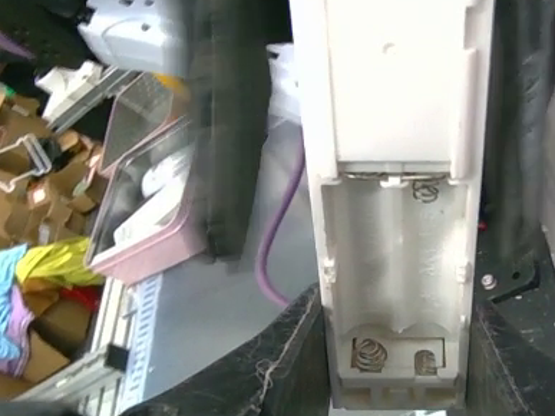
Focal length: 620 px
**Question:** How far off is point column 78, row 346 from whoever took this picture?
**Answer:** 103.8 in, roughly.

**Question:** quick q: point column 145, row 35 farther from cam than point column 241, row 99?
**Answer:** Yes.

**Question:** Which is closer to the camera if you compare point column 329, row 46 and point column 22, row 210?
**Answer:** Point column 329, row 46 is closest.

**Question:** Judging from the image, how far is point column 78, row 346 from point column 145, row 35?
**Answer:** ~94.8 in

**Question:** Estimate depth: point column 343, row 334.
**Answer:** Somewhere near 5.1 in.

**Question:** Find the distance between point column 260, row 93 and the camera.
**Answer:** I'd say 4.5 in.

**Question:** How far is it from point column 241, row 99 over to point column 260, row 93?
**Answer:** I get 0.2 in.

